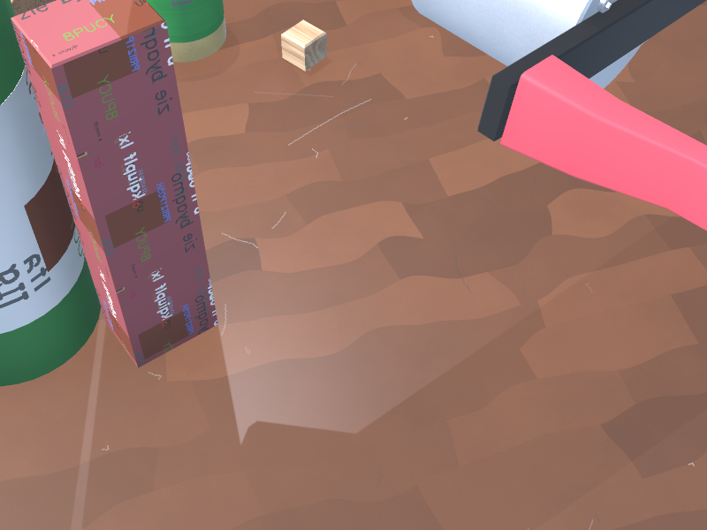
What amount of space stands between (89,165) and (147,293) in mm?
87

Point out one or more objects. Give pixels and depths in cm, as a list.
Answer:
- box (123, 164): 39.9 cm

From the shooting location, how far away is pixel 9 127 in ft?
1.281

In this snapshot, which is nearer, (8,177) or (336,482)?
(8,177)

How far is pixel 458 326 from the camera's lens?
508 millimetres

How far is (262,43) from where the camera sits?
0.649 metres

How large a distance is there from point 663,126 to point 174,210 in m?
0.250

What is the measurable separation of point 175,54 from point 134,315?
0.228 metres

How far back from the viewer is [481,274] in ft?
1.737

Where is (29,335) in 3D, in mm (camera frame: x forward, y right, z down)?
(465, -147, 32)

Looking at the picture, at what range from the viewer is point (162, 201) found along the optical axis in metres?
0.426

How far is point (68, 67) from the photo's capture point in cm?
35.4

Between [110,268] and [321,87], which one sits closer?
[110,268]

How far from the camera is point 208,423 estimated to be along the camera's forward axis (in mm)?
473

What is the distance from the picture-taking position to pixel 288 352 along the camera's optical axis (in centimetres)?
49.9

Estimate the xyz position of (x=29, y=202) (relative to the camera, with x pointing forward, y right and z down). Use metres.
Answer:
(0.419, -0.133, -0.026)

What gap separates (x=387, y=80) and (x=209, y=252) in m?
0.168
